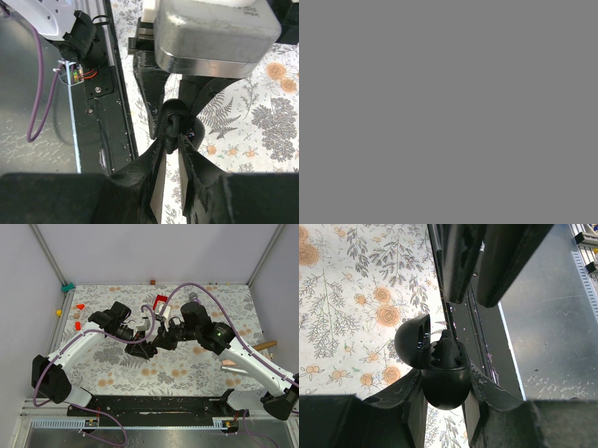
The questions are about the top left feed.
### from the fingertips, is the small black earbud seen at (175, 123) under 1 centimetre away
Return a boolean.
false

